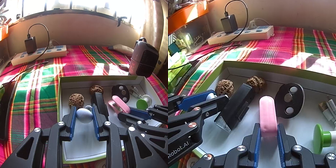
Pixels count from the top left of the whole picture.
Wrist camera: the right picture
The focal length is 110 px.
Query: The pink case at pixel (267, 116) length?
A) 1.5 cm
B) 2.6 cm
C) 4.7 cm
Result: C
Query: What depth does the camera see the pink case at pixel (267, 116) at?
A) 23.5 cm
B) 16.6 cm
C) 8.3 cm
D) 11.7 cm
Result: D
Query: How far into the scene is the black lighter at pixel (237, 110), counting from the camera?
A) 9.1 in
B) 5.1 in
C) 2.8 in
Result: B
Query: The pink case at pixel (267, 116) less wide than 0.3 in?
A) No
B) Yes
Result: A
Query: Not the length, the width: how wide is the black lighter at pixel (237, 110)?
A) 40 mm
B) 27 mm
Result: B
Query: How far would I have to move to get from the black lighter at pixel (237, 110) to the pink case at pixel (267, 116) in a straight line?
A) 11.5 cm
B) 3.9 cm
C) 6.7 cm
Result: B
